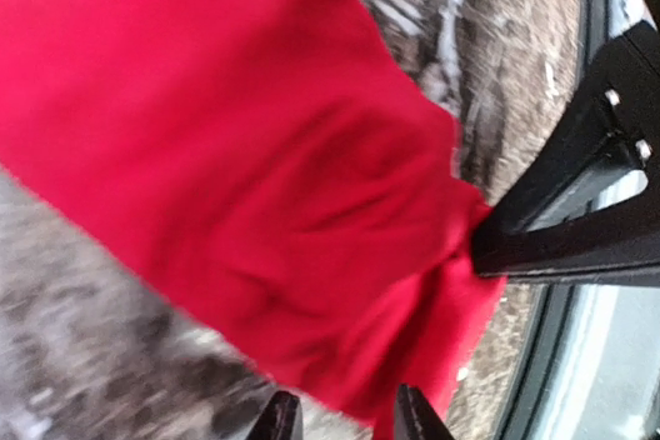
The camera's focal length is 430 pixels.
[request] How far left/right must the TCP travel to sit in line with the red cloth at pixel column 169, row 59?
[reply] Left by 3.4 cm.
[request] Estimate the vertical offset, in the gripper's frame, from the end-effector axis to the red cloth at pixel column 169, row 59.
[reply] Up by 7.4 cm.
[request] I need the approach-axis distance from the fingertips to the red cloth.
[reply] Approximately 1.7 cm.
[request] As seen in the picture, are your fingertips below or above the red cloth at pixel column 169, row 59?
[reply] Below.
